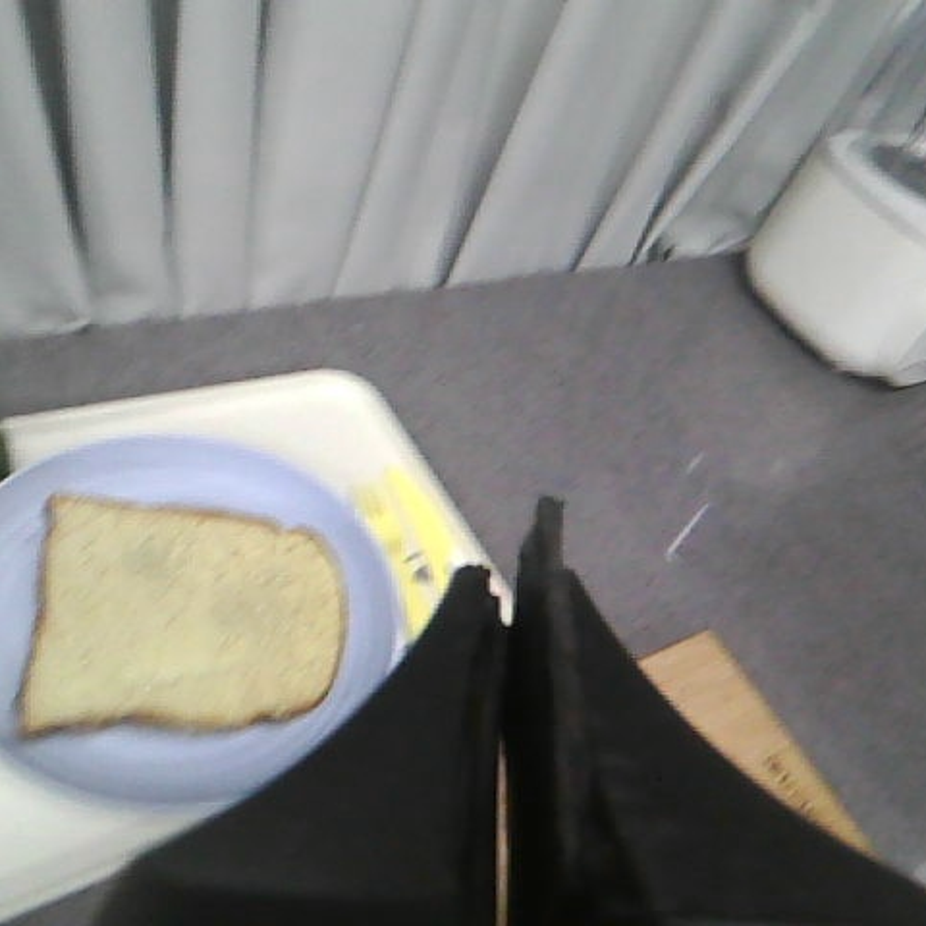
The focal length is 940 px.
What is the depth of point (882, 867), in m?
0.06
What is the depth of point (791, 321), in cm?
94.5
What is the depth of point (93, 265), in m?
0.59
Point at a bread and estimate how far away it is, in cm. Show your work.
Position in the image: (190, 618)
Edges: (37, 614), (340, 648)
Size in the image = sqrt((340 - 37)^2 + (648 - 614)^2) = 305 px
Physical size: about 13.8 cm
Depth = focal length * physical size / size in the image = 940 * 13.8 / 305 = 42.5 cm
